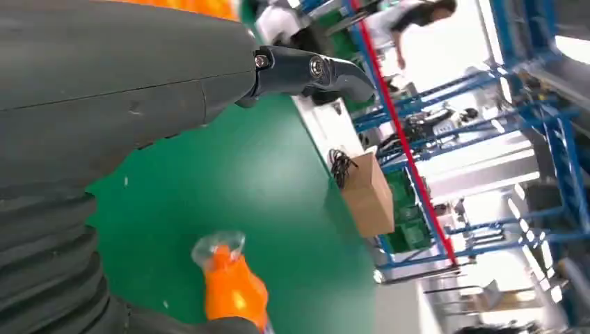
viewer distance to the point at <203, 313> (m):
0.385
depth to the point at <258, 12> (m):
0.838
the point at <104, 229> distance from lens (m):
0.313
